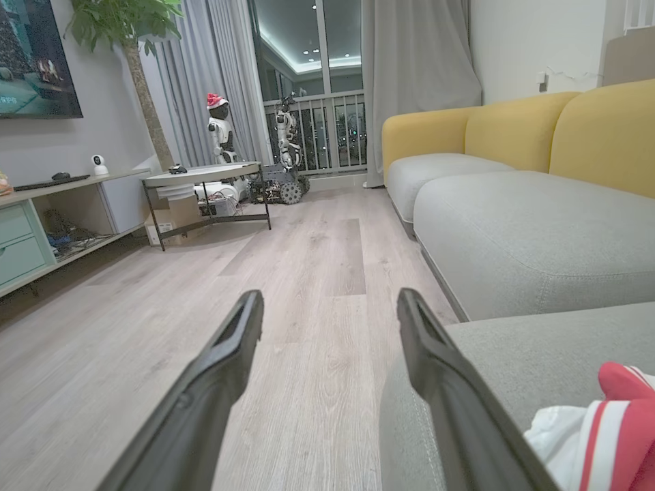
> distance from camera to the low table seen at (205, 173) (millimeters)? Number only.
2123
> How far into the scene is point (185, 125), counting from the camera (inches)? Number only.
133.7
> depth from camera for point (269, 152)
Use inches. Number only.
148.0
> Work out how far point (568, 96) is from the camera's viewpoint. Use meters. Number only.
1.557
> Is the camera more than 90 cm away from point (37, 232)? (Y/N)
Y.
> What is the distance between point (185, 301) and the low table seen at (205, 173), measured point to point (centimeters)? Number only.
95.3
